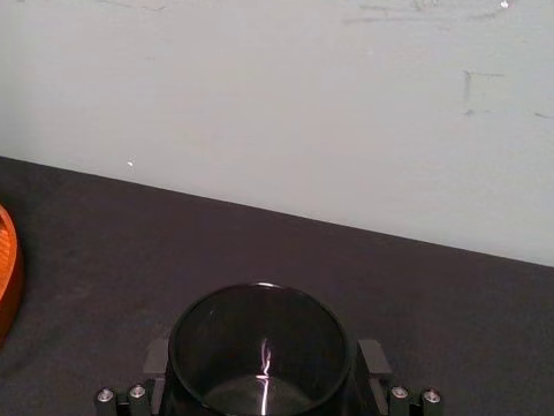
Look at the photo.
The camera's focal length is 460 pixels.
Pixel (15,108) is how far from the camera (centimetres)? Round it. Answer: I'd estimate 41 centimetres.
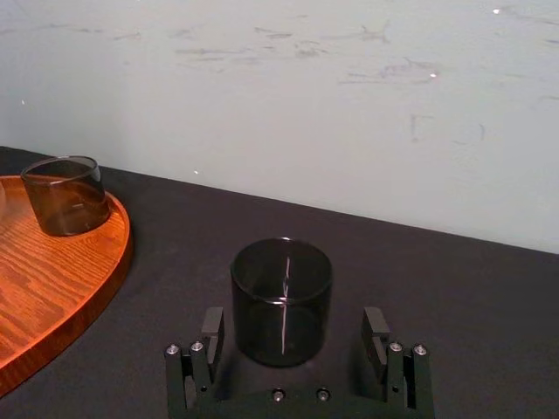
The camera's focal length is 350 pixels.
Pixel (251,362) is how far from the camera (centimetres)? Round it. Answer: I'd estimate 22 centimetres.
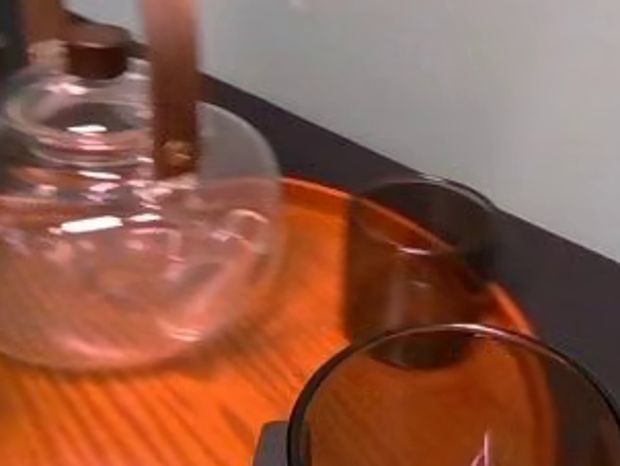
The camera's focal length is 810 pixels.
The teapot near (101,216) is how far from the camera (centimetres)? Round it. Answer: I'd estimate 31 centimetres.
